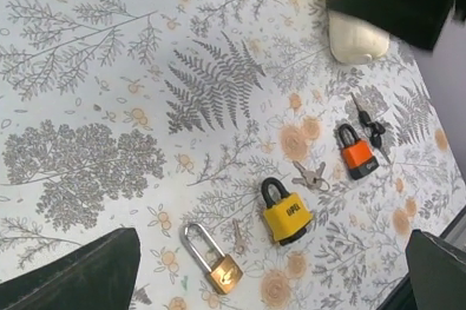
**Question:** my fingertips and the plastic-cased yellow padlock at (288, 216): how far apart? Give it in centimetres. Return JSON.
**Answer:** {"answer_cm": 32.8}

**Question:** Do we move right or left to line up with the small brass padlock at (224, 274)? Return JSON.
**Answer:** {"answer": "left"}

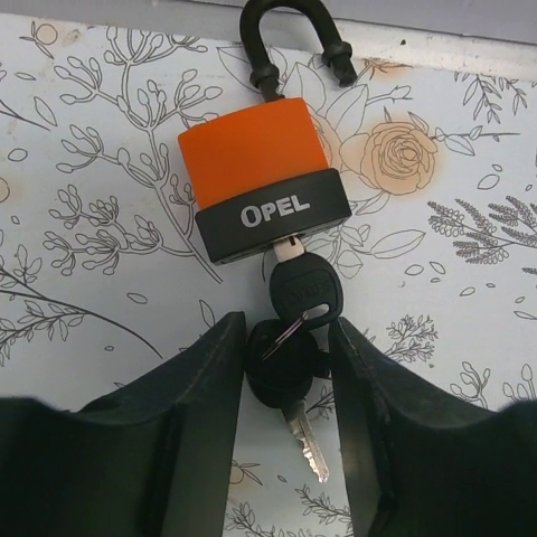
**Question:** my fingertips and the orange-and-black padlock at (266, 185): how far apart? Give it in centimetres. Return JSON.
**Answer:** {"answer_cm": 4.9}

**Question:** Do we move right or left to line up with the black shackle at (338, 50)? Return JSON.
**Answer:** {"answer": "right"}

